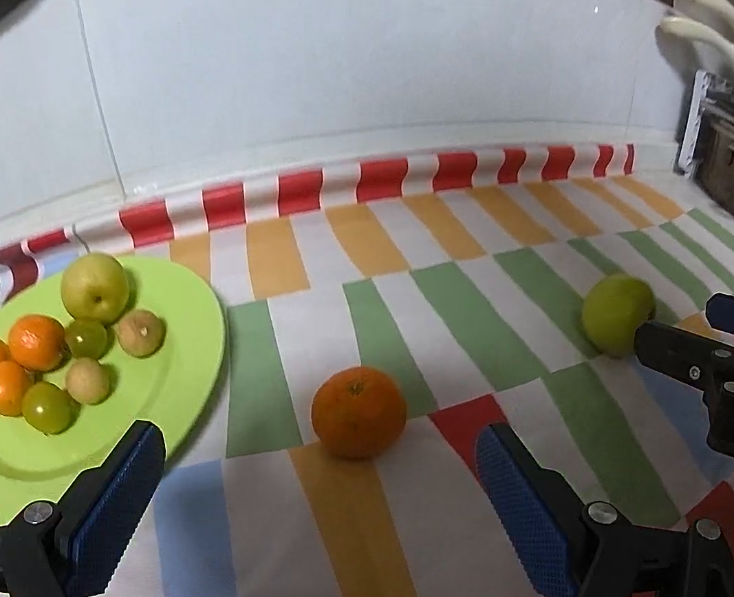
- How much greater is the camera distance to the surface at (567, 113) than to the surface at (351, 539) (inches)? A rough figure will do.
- about 10 inches
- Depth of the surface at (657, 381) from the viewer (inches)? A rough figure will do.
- about 8 inches
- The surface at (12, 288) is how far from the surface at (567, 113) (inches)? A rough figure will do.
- about 24 inches
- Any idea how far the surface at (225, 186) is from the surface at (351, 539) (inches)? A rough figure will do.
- about 11 inches
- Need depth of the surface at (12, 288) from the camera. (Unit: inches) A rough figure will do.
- about 11 inches
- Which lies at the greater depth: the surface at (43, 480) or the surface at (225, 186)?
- the surface at (225, 186)
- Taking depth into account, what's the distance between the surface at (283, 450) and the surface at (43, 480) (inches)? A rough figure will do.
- about 5 inches
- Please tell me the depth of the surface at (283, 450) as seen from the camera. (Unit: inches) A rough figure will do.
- about 7 inches
